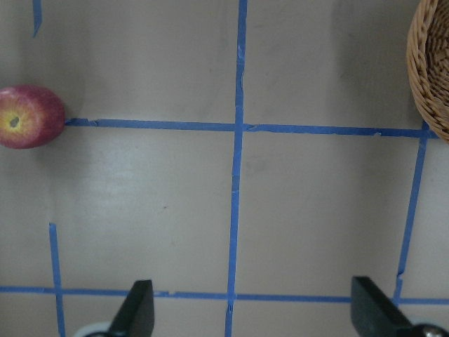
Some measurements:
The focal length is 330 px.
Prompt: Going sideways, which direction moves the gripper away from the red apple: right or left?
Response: right

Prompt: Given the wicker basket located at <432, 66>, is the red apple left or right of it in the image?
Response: left

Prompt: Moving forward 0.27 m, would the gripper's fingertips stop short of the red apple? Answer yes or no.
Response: no

